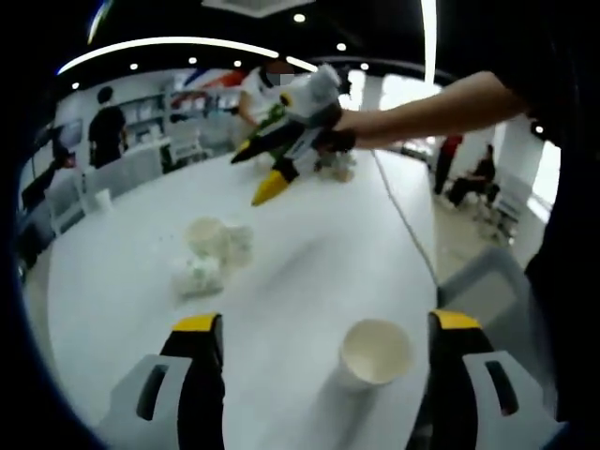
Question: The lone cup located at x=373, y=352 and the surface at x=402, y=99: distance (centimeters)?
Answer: 515.6 cm

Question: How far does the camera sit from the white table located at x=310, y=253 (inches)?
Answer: 16.6 in

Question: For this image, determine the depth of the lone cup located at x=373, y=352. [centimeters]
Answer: 16.8 cm

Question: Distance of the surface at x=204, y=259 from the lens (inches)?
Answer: 11.4 in

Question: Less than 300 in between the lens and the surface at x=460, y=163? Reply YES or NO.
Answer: YES

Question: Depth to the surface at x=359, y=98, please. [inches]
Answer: 163.6 in

